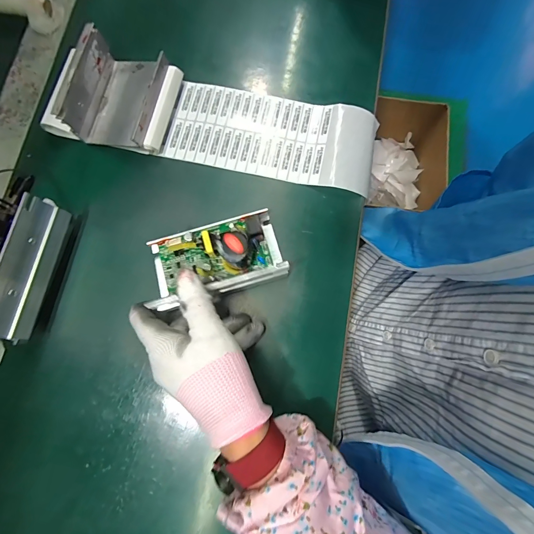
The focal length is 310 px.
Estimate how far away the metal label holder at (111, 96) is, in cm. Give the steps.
Edge pixels: (59, 76), (170, 120)
Real size ~ 13.4 cm
Apparent size = sqrt((170 - 59)**2 + (120 - 76)**2) = 119 px
Distance = focal length * real size / apparent size = 310 * 13.4 / 119 = 34.9 cm
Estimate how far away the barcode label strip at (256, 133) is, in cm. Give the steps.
Edge pixels: (173, 115), (373, 153)
Real size ~ 23.4 cm
Apparent size = sqrt((373 - 173)**2 + (153 - 115)**2) = 204 px
Distance = focal length * real size / apparent size = 310 * 23.4 / 204 = 35.6 cm
